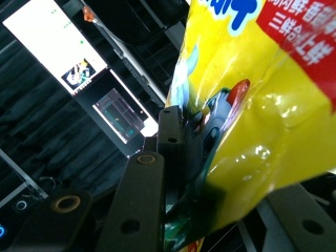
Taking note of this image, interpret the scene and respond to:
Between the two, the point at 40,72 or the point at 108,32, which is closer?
the point at 108,32

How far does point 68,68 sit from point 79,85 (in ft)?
0.449

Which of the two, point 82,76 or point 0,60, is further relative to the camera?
point 0,60

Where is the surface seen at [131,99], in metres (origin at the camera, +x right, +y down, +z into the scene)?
(-0.274, -0.204, 1.743)

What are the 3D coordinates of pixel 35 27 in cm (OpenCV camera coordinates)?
(-93.0, -68.9, 161.0)

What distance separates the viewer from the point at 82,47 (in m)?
1.656

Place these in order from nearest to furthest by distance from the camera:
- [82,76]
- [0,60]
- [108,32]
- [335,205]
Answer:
1. [335,205]
2. [108,32]
3. [82,76]
4. [0,60]

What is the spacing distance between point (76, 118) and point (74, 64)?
0.644 metres

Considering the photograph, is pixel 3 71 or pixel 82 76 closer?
pixel 82 76

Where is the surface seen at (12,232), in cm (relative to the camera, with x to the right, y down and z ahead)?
(-140.1, 96.6, 208.9)

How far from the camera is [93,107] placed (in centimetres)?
173.9

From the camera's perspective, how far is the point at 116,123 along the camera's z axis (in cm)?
176.7

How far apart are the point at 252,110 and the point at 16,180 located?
100.91 inches

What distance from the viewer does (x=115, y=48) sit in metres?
1.640

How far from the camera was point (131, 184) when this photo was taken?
68mm

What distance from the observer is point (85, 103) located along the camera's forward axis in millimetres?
1730

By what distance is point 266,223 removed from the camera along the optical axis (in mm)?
62

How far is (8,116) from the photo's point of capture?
2.082 meters

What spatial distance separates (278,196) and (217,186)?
17 millimetres

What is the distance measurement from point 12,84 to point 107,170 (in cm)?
115.2

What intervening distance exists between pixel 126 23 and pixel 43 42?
829mm

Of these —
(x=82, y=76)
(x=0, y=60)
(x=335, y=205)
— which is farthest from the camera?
(x=0, y=60)

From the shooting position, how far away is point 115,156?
2260 millimetres
